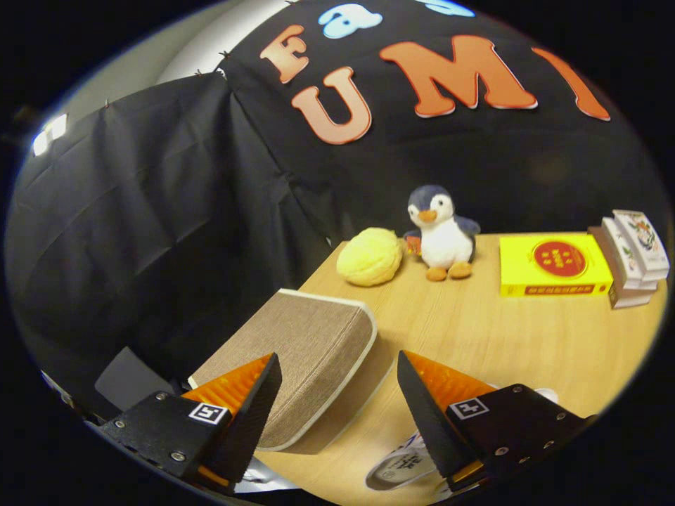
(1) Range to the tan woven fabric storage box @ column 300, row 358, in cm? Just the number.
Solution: 24.0
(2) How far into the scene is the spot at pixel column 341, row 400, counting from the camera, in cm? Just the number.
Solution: 25.1
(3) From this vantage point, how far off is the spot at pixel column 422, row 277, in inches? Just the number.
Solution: 20.3
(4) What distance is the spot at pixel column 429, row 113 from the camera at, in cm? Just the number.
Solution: 49.7
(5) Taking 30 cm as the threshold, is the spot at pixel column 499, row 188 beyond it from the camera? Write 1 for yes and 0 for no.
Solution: 1
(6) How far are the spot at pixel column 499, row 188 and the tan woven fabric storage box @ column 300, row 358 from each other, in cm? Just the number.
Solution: 67.4
